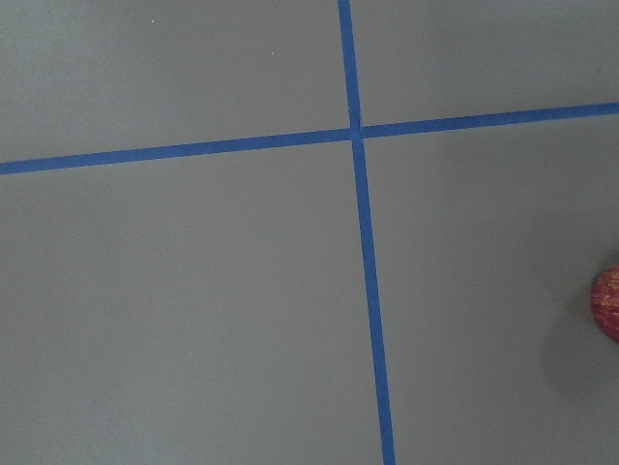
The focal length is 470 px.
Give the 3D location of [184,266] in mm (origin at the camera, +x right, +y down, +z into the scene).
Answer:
(-132, 27, 373)

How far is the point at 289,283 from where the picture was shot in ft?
1.224

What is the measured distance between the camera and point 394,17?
38.1 centimetres

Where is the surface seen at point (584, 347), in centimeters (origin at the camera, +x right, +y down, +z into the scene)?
(18.5, 9.1, 37.3)

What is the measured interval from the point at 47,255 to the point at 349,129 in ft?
0.851

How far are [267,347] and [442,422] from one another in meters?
0.149

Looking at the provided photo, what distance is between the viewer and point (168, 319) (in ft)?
1.218

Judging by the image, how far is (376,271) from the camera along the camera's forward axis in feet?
1.226

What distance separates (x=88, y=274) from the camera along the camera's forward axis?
37.2 centimetres

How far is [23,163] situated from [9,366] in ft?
0.529

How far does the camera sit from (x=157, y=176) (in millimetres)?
375

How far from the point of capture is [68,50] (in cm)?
37.9

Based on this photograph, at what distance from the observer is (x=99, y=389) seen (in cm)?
36.9

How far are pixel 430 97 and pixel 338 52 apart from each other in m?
0.083

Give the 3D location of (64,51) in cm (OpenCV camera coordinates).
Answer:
(-23.2, -14.6, 37.9)

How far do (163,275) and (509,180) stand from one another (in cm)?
28.4

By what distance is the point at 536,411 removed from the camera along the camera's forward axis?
1.218 feet

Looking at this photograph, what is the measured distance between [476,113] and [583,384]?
9.08 inches
